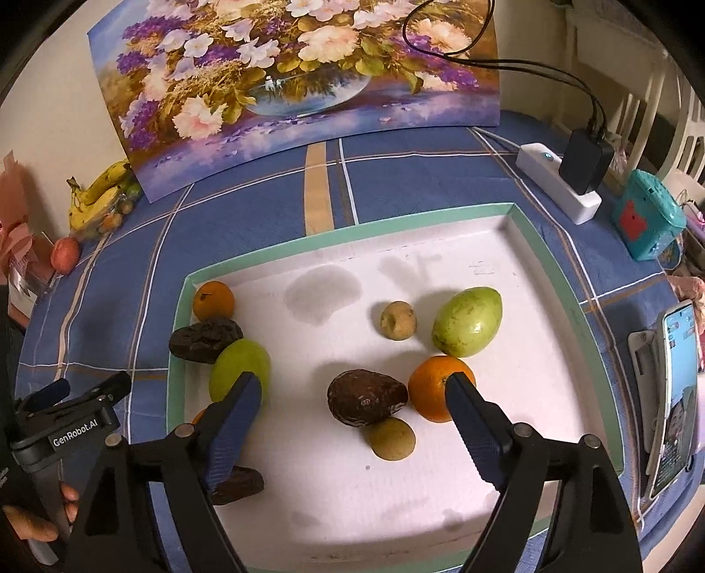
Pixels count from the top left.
Query: Is the green-rimmed tray seen at x=559, y=284 in front of pixel x=338, y=532, as seen from the camera? Reply YES or NO.
Result: NO
Query: depth from camera for pixel x=450, y=290
Roughly is fine. Write numbers in words.
Result: nineteen centimetres
Query: Does the camera see pixel x=331, y=188 at a greater distance than pixel x=236, y=181? Reply YES or NO.
Result: NO
Query: i need the depth for pixel x=285, y=266
Roughly is fine. Write numbers in words.
Result: twenty-one centimetres
Query: what is distance of pixel x=435, y=506 to the camera
Roughly is fine. Write numbers in words.
Result: twelve centimetres
Query: Depth to pixel x=159, y=325, please. Roughly is fine. Write numbers in words.
Result: twenty-two centimetres
